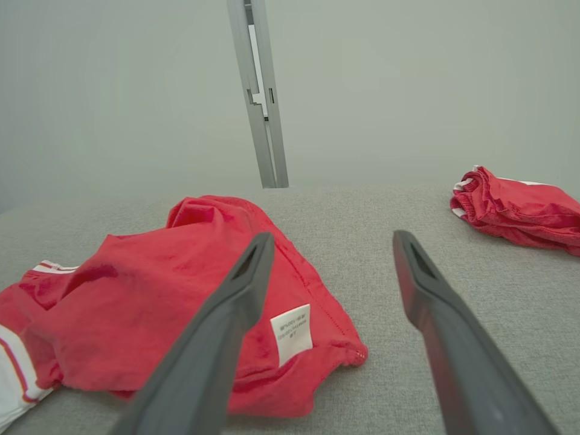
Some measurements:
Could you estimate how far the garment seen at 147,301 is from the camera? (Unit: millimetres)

211 mm.

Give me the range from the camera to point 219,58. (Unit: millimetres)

729 mm.

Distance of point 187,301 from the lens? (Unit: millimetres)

204 mm.

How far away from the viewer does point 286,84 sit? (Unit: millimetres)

731 mm.

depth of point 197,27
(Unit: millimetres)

704 mm.

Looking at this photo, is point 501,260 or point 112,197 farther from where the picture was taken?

Point 112,197.

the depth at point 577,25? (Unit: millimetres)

549 mm.

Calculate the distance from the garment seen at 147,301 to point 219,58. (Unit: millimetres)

684 mm.

